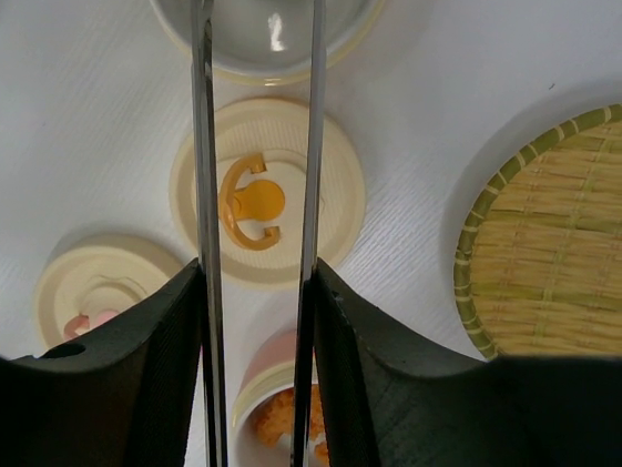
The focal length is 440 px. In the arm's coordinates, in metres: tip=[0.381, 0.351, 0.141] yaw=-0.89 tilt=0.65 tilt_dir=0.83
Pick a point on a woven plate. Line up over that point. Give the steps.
Woven plate: pixel (539, 247)
Where the gripper would land: (279, 198)
Error right in the picture ≈ 0.150 m
Error up in the picture ≈ -0.025 m
Picture right, in the arm's axes = (cos(yaw), sin(yaw)) = (cos(-0.89), sin(-0.89)) = (0.629, -0.777)
Picture up, in the arm's axes = (-sin(yaw), cos(yaw)) = (0.777, 0.629)
Move = error right · picture right + error up · picture up = 0.150 · (0.629, -0.777) + (-0.025) · (0.777, 0.629) = (0.075, -0.132) m
Target = tip + move = (0.381, 0.351) + (0.075, -0.132) = (0.456, 0.219) m
Distance to move = √(0.075² + (-0.132)²) = 0.152 m
Lined up before moving (within 0.02 m)? 0.152 ≥ 0.02, so no
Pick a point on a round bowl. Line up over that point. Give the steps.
Round bowl: pixel (261, 28)
Where the gripper would land: (279, 198)
Error right in the picture ≈ -0.012 m
Error up in the picture ≈ 0.092 m
Picture right, in the arm's axes = (cos(yaw), sin(yaw)) = (cos(-0.89), sin(-0.89)) = (0.629, -0.777)
Picture up, in the arm's axes = (-sin(yaw), cos(yaw)) = (0.777, 0.629)
Move = error right · picture right + error up · picture up = -0.012 · (0.629, -0.777) + 0.092 · (0.777, 0.629) = (0.064, 0.067) m
Target = tip + move = (0.381, 0.351) + (0.064, 0.067) = (0.445, 0.418) m
Distance to move = √(0.064² + 0.067²) = 0.093 m
Lined up before moving (within 0.02 m)? 0.093 ≥ 0.02, so no
